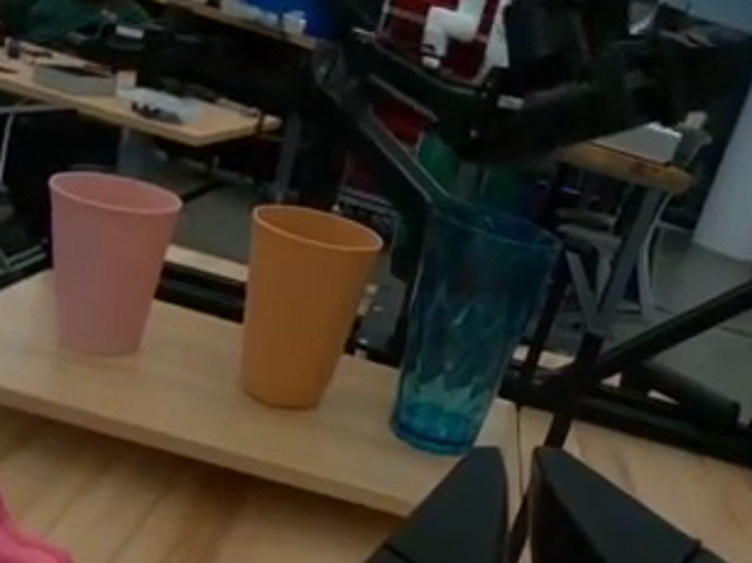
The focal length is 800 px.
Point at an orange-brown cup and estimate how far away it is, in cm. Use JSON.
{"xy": [314, 248], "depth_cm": 48.3}
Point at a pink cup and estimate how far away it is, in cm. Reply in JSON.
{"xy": [113, 211], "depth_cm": 49.2}
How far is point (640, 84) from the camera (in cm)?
58.0
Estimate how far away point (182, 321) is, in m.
0.626
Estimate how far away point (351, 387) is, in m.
0.599
